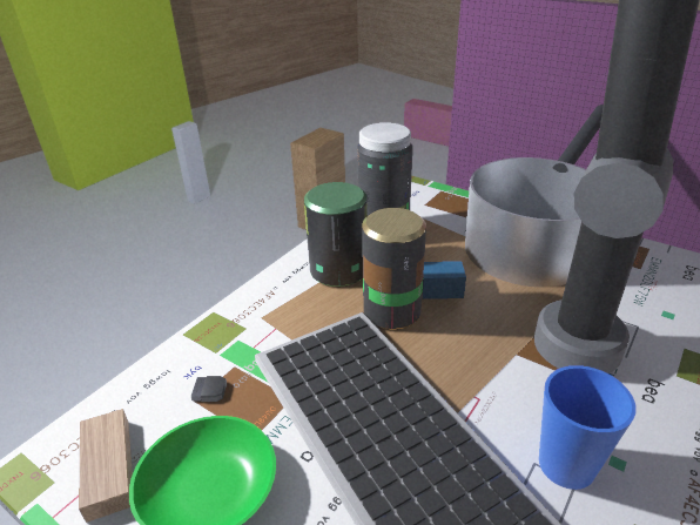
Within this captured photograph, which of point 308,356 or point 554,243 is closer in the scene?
point 308,356

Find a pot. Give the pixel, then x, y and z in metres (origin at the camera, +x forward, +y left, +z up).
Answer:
[531,195], at (0.771, -0.256, 0.095)

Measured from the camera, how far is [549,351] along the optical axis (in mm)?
550

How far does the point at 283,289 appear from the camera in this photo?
0.67m

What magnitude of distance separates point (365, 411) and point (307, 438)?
2.26 inches

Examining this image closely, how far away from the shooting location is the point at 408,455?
45.9 centimetres

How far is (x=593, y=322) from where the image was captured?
523mm

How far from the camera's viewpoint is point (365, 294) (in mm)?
599

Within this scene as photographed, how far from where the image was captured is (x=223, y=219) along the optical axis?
8.563ft

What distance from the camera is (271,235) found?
2477 mm

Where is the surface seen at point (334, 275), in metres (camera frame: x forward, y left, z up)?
(0.660, 0.019, -0.016)

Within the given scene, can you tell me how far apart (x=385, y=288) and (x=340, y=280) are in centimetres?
10.5

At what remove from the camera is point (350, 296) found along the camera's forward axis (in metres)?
0.66

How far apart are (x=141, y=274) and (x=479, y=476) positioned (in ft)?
6.75

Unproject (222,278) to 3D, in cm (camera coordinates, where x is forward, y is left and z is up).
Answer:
(221.4, 51.5, -6.7)

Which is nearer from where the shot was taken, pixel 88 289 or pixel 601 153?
pixel 601 153

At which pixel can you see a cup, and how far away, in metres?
[587, 405], 0.452 metres

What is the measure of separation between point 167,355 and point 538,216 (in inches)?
20.97

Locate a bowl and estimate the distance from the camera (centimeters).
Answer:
(202,479), 45.7 centimeters

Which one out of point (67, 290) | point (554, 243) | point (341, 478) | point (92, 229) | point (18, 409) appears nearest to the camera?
point (341, 478)

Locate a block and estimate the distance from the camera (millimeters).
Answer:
[105, 465], 453 millimeters
